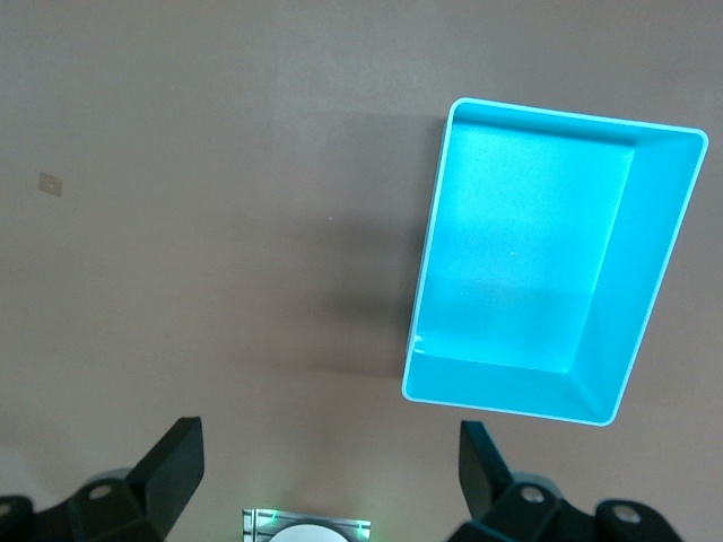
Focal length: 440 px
how far in front of the tool tip is the bin at x=655, y=272, along the approach
Measure in cm.
28 centimetres.

need to line the fingers up with the bin at x=655, y=272, which way, left or right?
Right.

Along the tool's up/down axis, how far is the bin at x=655, y=272 from the gripper's pointing line (cm)?
3 centimetres up.

